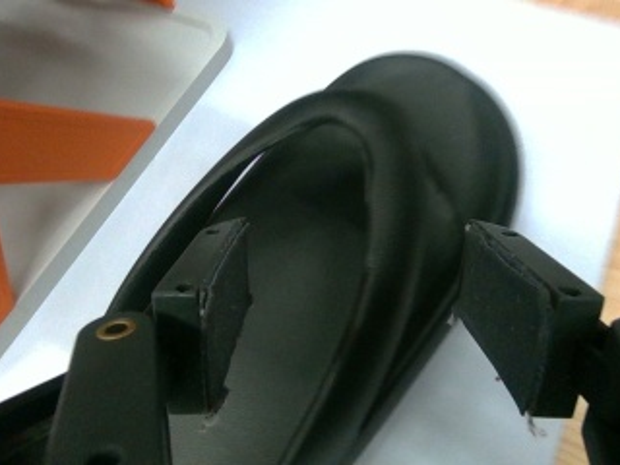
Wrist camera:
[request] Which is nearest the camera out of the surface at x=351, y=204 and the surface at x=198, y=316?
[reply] the surface at x=198, y=316
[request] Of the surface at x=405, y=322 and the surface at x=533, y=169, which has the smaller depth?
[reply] the surface at x=405, y=322
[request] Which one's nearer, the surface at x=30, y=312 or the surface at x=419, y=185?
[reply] the surface at x=419, y=185
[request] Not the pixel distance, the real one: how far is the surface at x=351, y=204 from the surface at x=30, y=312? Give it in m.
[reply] about 0.155 m
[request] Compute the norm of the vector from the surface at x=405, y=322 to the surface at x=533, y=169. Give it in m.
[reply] about 0.118 m
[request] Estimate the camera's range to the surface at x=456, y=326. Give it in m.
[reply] about 0.178 m
